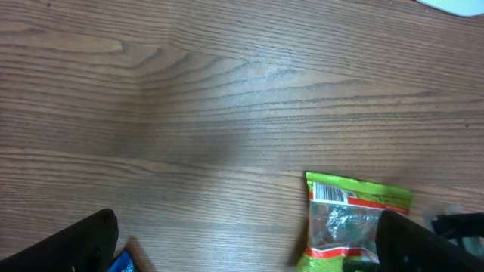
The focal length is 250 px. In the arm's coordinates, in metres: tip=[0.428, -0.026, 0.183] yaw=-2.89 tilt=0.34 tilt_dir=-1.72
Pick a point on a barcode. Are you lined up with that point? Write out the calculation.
Barcode: pixel (327, 193)
Where the gripper would land: (219, 143)
Gap right in the image ~ 0.131 m
Gap up in the image ~ -0.064 m
Image right, in the arm's axes = (cos(yaw), sin(yaw)) = (cos(-2.89), sin(-2.89)) = (-0.969, -0.249)
Image up, in the arm's axes = (-sin(yaw), cos(yaw)) = (0.249, -0.969)
Move = gap right * image right + gap up * image up = 0.131 * (-0.969, -0.249) + (-0.064) * (0.249, -0.969) = (-0.143, 0.029) m
Target = tip + move = (0.428, -0.026) + (-0.143, 0.029) = (0.285, 0.003) m
Length of the move = sqrt((-0.143)**2 + 0.029**2) = 0.146 m
Lined up (within 0.02 m)? 0.146 >= 0.02, so no
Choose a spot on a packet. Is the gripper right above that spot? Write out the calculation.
Packet: pixel (349, 200)
Where the gripper would land: (219, 143)
Gap right in the image ~ 0.162 m
Gap up in the image ~ -0.076 m
Image right, in the arm's axes = (cos(yaw), sin(yaw)) = (cos(-2.89), sin(-2.89)) = (-0.969, -0.249)
Image up, in the arm's axes = (-sin(yaw), cos(yaw)) = (0.249, -0.969)
Move = gap right * image right + gap up * image up = 0.162 * (-0.969, -0.249) + (-0.076) * (0.249, -0.969) = (-0.176, 0.033) m
Target = tip + move = (0.428, -0.026) + (-0.176, 0.033) = (0.252, 0.007) m
Length of the move = sqrt((-0.176)**2 + 0.033**2) = 0.179 m
Lined up (within 0.02 m)? 0.179 >= 0.02, so no
